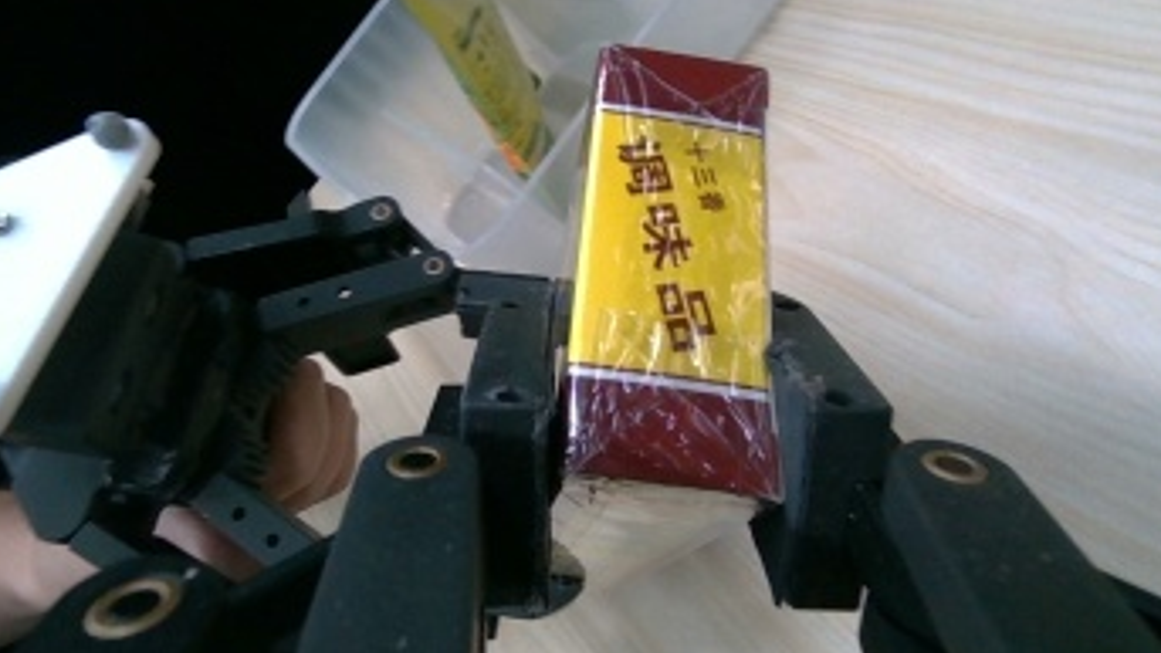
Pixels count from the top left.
Prompt: Not the length, the width: how wide is the red-and-yellow box at column 671, row 404? Roughly is fine. Tell me briefly.
Response: Probably around 2 cm.

